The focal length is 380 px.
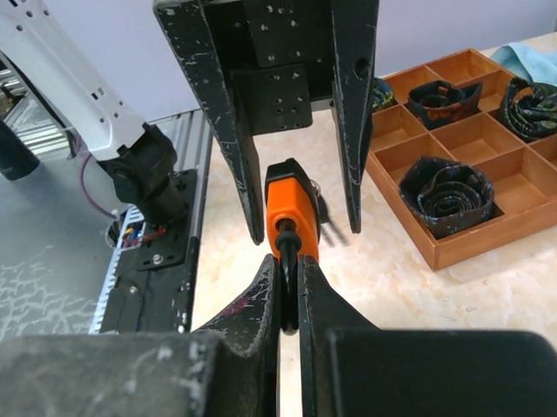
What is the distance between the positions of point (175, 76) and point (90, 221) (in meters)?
0.333

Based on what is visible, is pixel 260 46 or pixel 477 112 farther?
pixel 477 112

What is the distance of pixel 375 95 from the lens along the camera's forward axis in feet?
1.930

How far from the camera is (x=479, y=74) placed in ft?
1.970

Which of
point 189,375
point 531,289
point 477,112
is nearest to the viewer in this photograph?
point 189,375

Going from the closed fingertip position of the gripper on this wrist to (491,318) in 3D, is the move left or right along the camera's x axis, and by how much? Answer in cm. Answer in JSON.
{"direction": "right", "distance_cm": 20.7}

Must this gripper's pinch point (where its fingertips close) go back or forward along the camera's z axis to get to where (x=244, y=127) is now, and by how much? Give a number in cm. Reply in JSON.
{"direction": "forward", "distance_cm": 5.1}

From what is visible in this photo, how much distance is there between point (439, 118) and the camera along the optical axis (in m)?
0.497

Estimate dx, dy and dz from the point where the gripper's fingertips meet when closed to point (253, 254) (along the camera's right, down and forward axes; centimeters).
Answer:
(-3.9, 4.0, 35.6)

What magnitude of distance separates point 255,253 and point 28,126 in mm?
801

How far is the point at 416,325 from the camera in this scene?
1.242ft

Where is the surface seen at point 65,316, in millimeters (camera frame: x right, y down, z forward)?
(-280, 143, 514)

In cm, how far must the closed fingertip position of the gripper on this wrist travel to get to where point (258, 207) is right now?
5.9

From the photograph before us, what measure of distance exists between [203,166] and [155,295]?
255 mm

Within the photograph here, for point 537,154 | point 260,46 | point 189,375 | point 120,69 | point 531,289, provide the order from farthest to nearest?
point 120,69
point 537,154
point 531,289
point 260,46
point 189,375

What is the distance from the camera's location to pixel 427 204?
427mm

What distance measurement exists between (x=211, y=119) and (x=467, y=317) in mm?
328

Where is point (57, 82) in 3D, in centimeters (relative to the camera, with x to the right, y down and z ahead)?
(-23.6, -13.5, 41.8)

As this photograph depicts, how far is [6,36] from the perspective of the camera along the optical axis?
1.266 feet

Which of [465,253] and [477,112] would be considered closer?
[465,253]

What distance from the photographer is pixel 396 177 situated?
518mm

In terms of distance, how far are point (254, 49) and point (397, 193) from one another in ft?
0.979

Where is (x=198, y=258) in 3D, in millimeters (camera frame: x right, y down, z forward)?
(-109, 70, 533)

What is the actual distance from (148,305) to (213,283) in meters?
0.086

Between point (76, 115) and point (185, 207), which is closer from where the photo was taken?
point (76, 115)

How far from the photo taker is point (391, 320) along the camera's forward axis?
0.390m

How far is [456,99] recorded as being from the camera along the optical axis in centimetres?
51.8
